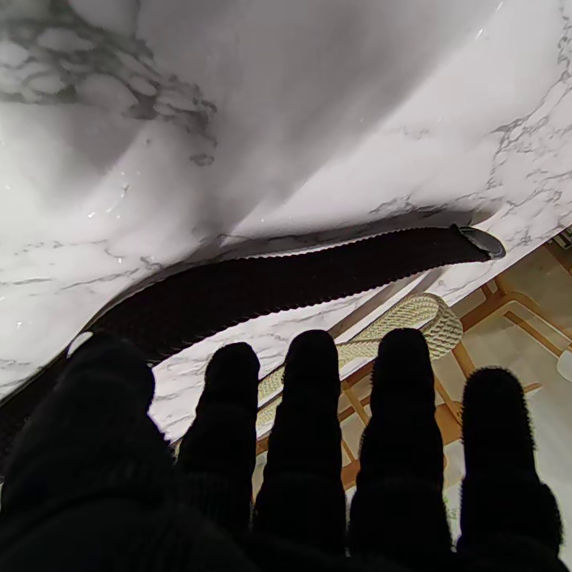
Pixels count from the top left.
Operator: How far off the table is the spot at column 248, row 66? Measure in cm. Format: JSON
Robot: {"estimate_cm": 0.0}
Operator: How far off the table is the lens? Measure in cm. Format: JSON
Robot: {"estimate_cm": 10.4}
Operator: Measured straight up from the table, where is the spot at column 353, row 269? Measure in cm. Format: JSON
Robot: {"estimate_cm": 2.1}
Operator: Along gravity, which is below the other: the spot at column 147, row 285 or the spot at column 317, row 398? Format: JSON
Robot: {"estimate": "spot at column 147, row 285"}
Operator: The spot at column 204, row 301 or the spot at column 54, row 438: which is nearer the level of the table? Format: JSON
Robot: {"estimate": "spot at column 204, row 301"}
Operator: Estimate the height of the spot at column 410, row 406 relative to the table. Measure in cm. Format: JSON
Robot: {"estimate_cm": 9.5}
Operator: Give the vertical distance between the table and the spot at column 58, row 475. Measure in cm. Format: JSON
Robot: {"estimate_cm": 8.6}
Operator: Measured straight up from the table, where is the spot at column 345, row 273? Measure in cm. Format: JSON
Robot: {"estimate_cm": 2.2}
